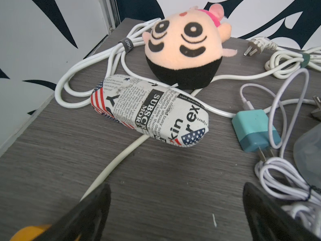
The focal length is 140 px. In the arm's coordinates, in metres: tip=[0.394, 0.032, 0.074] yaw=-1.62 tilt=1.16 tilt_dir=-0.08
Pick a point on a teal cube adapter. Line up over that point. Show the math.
Teal cube adapter: pixel (253, 131)
Where the gripper would land: (168, 204)
Gap right in the image ≈ 0.101 m
Gap up in the image ≈ 0.068 m
Image right, in the arm's axes = (cos(yaw), sin(yaw)) = (cos(-1.62), sin(-1.62)) = (-0.049, -0.999)
Image up, in the arm's axes = (-sin(yaw), cos(yaw)) = (0.999, -0.049)
Move = gap right * image right + gap up * image up = 0.101 * (-0.049, -0.999) + 0.068 * (0.999, -0.049) = (0.063, -0.104) m
Target = tip + move = (0.394, 0.032) + (0.063, -0.104) = (0.457, -0.072) m
Length of the move = sqrt(0.063^2 + (-0.104)^2) = 0.122 m
Lined up before the move (within 0.02 m)? 0.122 >= 0.02, so no
